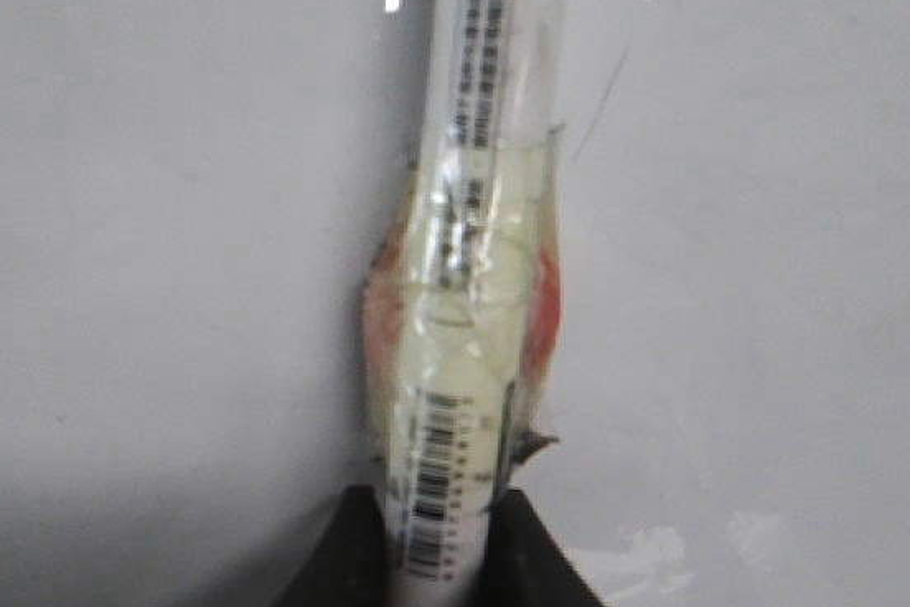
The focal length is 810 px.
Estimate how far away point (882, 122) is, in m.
0.125
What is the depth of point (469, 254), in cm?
9.0
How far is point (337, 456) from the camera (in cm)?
12.6
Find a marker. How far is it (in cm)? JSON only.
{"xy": [475, 286], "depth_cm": 9.0}
